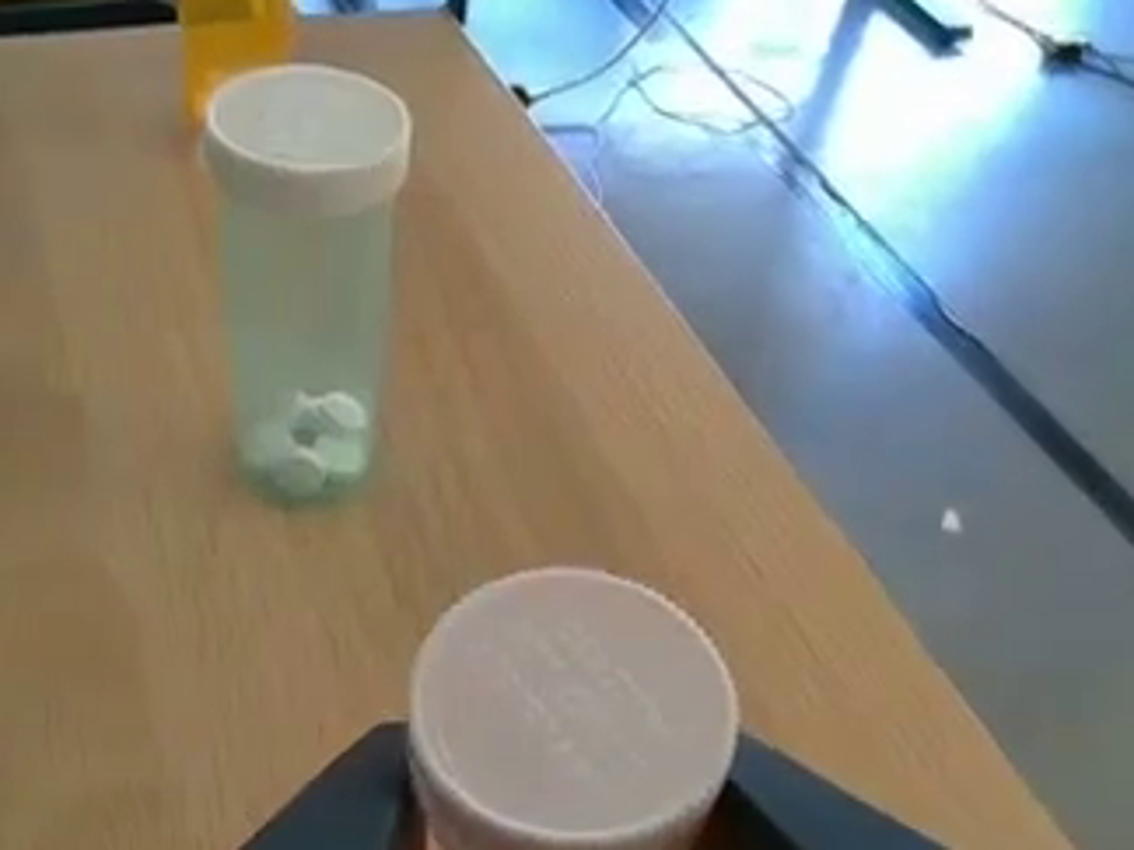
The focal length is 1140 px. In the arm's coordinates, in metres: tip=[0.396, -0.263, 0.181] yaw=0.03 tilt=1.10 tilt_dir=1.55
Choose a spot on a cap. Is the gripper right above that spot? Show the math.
Cap: pixel (572, 711)
Where the gripper would land: (570, 764)
Offset right in the picture ≈ -0.005 m
Offset up in the picture ≈ -0.011 m (measured in the arm's xy plane; from this camera angle, the point appears above the landing spot)
Picture right, in the arm's axes = (cos(yaw), sin(yaw)) = (cos(0.03), sin(0.03)) = (1.000, 0.030)
Picture up, in the arm's axes = (-sin(yaw), cos(yaw)) = (-0.030, 1.000)
Move = offset right × picture right + offset up × picture up = -0.005 × (1.000, 0.030) + (-0.011) × (-0.030, 1.000) = (-0.005, -0.011) m
New position = tip + move = (0.396, -0.263) + (-0.005, -0.011) = (0.391, -0.274) m
Length of the move = √((-0.005)² + (-0.011)²) = 0.012 m
Lined up (within 0.02 m)? 0.012 < 0.02, so yes
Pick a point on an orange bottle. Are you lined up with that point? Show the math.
Orange bottle: pixel (239, 22)
Where the gripper would land: (570, 764)
Offset right in the picture ≈ -0.056 m
Offset up in the picture ≈ 0.175 m
Picture right, in the arm's axes = (cos(yaw), sin(yaw)) = (cos(0.03), sin(0.03)) = (1.000, 0.030)
Picture up, in the arm's axes = (-sin(yaw), cos(yaw)) = (-0.030, 1.000)
Move = offset right × picture right + offset up × picture up = -0.056 × (1.000, 0.030) + 0.175 × (-0.030, 1.000) = (-0.061, 0.173) m
New position = tip + move = (0.396, -0.263) + (-0.061, 0.173) = (0.335, -0.090) m
Length of the move = √((-0.061)² + 0.173²) = 0.183 m
Lined up (within 0.02 m)? 0.183 ≥ 0.02, so no
